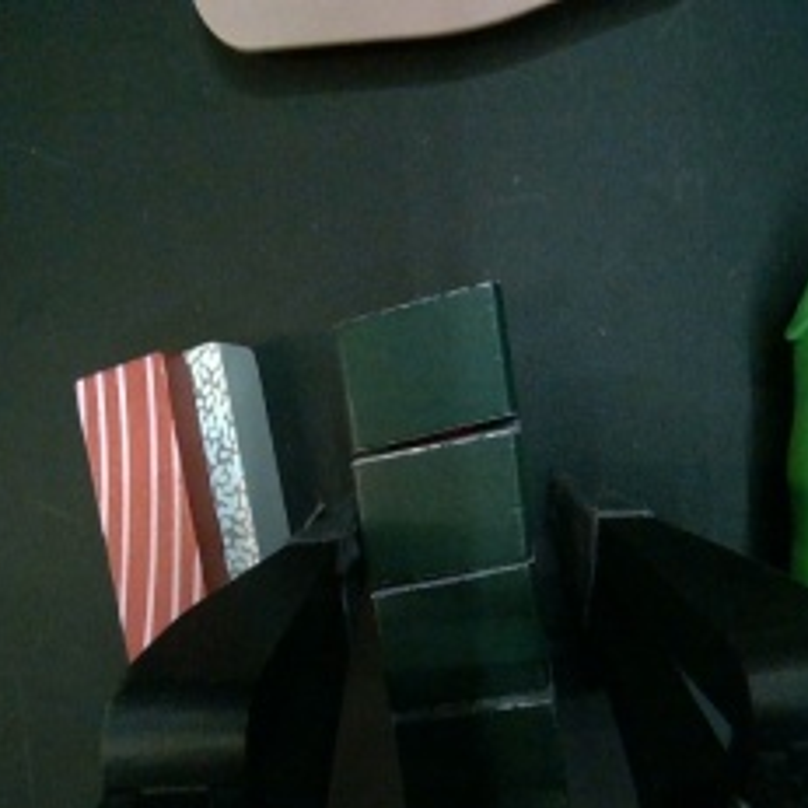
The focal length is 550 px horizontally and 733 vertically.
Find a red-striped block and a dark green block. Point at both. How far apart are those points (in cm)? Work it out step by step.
Red-striped block: pixel (162, 494), depth ≈ 13.8 cm
Dark green block: pixel (442, 494), depth ≈ 12.5 cm
Gap in the image plane ≈ 7.1 cm
Depth gap = 13.8 - 12.5 = 1.3 cm
Straight-line distance = √(gap in the image plane² + depth gap²) = √(7.1² + 1.3²) = 7.2 cm
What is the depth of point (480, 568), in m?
0.124
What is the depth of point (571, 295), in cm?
15.6
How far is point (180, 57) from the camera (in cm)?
17.0
